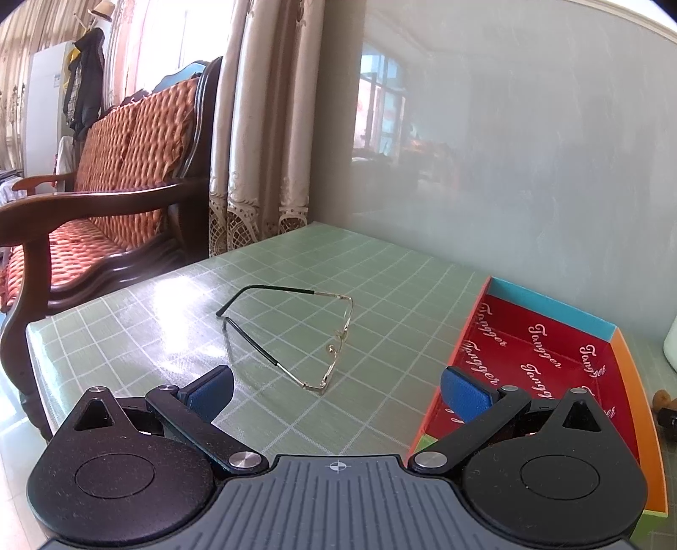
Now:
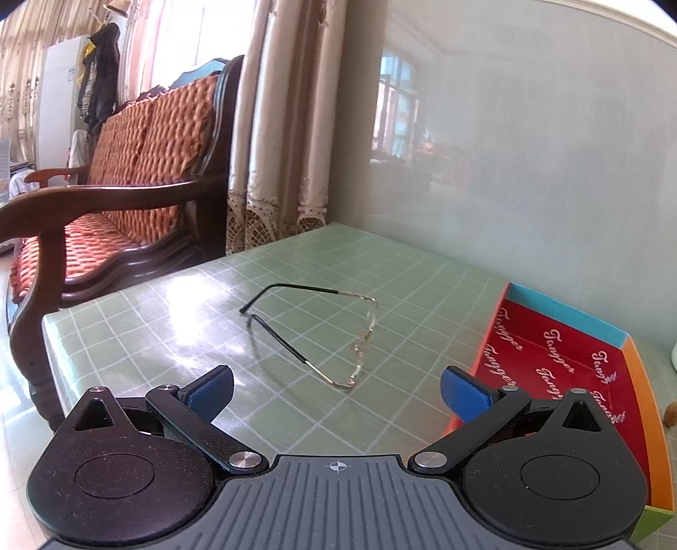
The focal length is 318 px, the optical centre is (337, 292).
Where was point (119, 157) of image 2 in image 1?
[104, 162]
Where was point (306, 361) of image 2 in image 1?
[277, 363]
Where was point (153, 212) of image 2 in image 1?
[138, 216]
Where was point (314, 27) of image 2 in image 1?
[292, 26]
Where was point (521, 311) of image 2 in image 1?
[504, 306]
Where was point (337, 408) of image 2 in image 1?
[310, 410]
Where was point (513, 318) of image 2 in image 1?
[496, 313]
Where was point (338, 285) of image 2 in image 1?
[316, 285]
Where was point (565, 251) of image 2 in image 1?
[551, 245]
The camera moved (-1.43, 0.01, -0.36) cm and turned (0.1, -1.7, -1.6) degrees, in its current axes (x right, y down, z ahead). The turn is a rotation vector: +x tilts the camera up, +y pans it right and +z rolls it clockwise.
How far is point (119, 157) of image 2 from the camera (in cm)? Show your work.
Same point in image 1: (104, 162)
Lens distortion: too large to triangulate
Estimated depth ≈ 102.3 cm
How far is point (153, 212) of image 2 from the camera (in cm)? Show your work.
Same point in image 1: (138, 216)
Lens distortion: too large to triangulate
Estimated depth ≈ 76.6 cm
